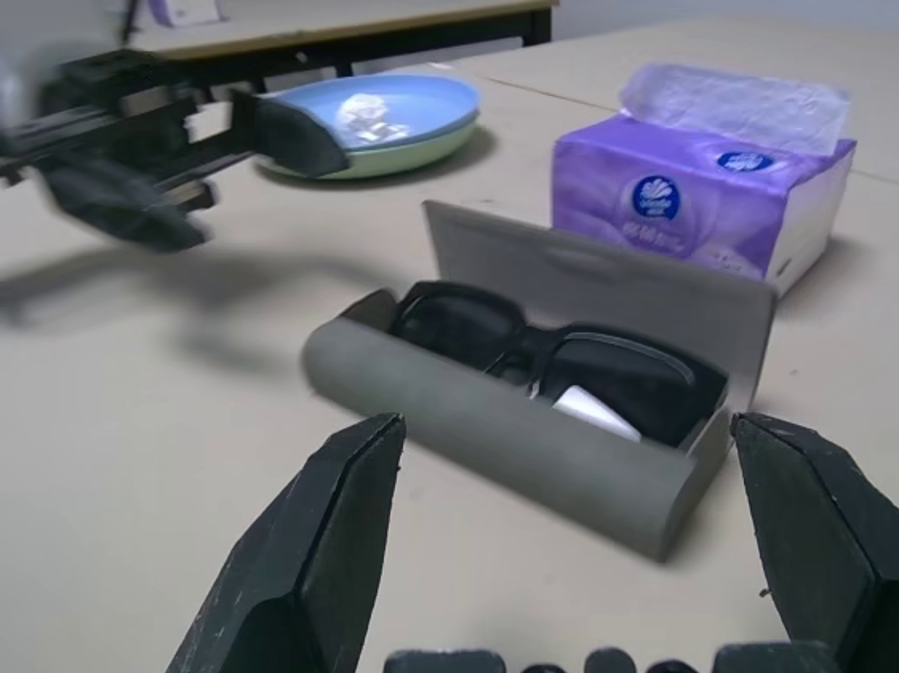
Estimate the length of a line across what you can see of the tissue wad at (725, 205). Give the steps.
Real span: about 14.0 cm
Edge pixels: (554, 187), (834, 217)
Span in pixels = sqrt((834 - 554)^2 + (217 - 187)^2) = 282 px
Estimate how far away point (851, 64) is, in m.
0.763
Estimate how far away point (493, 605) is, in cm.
17.2
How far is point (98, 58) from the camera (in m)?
0.282
